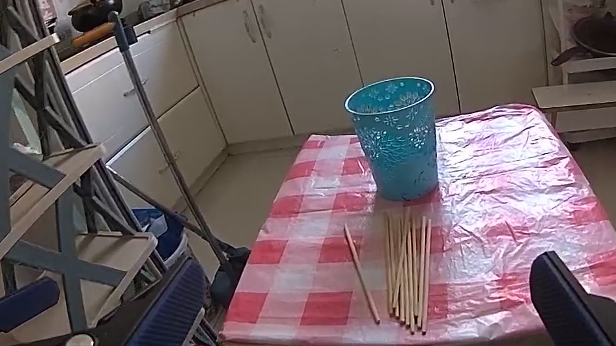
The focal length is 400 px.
Query: If the image were mirrored left to right before planning, on which side, right or left, would the red-and-white checked cloth at (526, 227) appear?
Result: Left.
Query: Suppose the left side of the image were blacked out. Would the part of the red-and-white checked cloth at (526, 227) be hidden?
Result: No.
